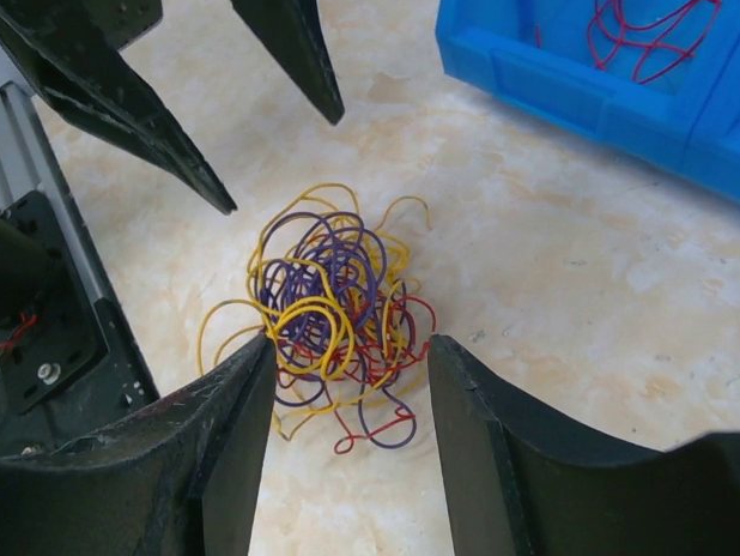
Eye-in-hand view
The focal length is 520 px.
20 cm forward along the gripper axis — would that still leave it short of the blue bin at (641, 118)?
no
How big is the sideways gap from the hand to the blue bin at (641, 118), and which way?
Estimate: 13.0 cm to the right.
